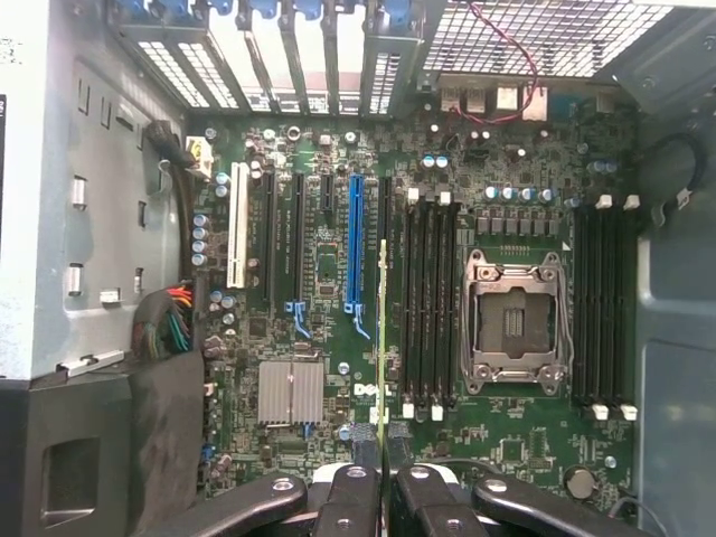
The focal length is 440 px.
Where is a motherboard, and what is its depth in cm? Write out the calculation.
Pixel: (468, 206)
Edges: (208, 296), (629, 302)
Apparent size = √((629 − 208)² + (302 − 296)²) = 421 px
Actual size ≈ 30.3 cm
Depth = focal length × actual size ÷ apparent size = 440 × 30.3 ÷ 421 = 31.7 cm
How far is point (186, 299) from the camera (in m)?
0.283
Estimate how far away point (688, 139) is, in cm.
27.2
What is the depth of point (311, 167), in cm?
31.7
